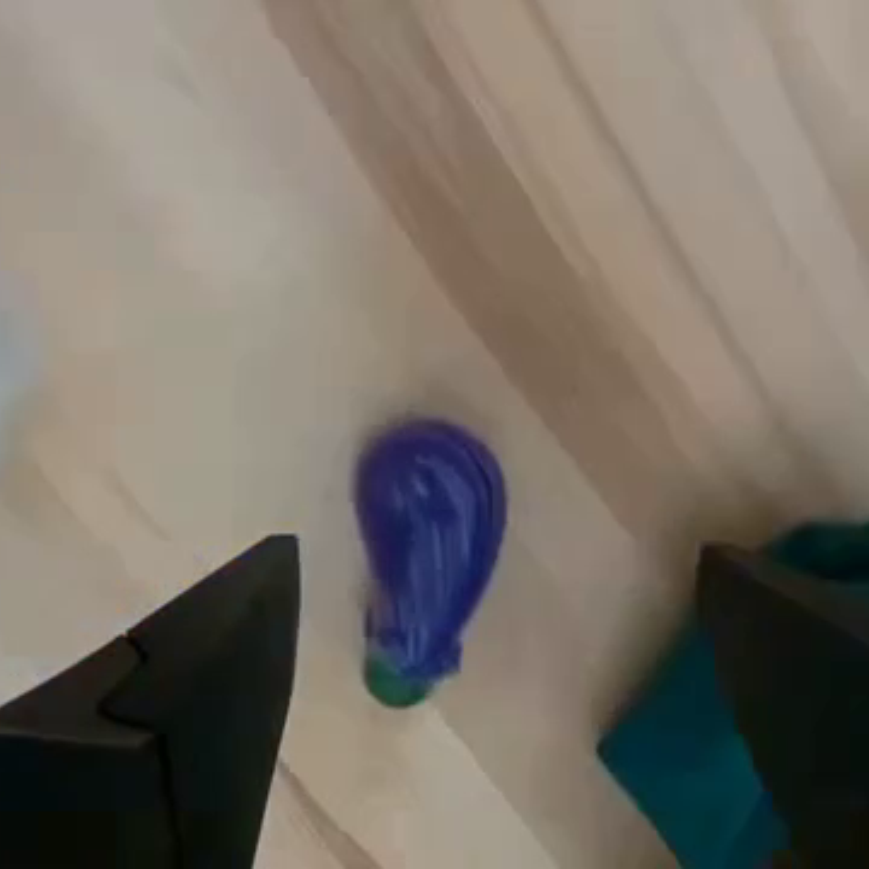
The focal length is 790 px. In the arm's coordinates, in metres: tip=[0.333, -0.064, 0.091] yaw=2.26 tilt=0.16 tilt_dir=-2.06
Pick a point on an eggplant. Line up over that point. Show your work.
Eggplant: pixel (426, 544)
Where the gripper would land: (488, 459)
Offset right in the picture ≈ -0.014 m
Offset up in the picture ≈ -0.020 m
Picture right, in the arm's axes = (cos(yaw), sin(yaw)) = (cos(2.26), sin(2.26)) = (-0.636, 0.772)
Picture up, in the arm's axes = (-sin(yaw), cos(yaw)) = (-0.772, -0.636)
Move = offset right * picture right + offset up * picture up = -0.014 * (-0.636, 0.772) + (-0.020) * (-0.772, -0.636) = (0.024, 0.002) m
New position = tip + move = (0.333, -0.064) + (0.024, 0.002) = (0.357, -0.062) m
Length of the move = sqrt(0.024^2 + 0.002^2) = 0.024 m
Lined up already (within 0.02 m)? 0.024 >= 0.02, so no
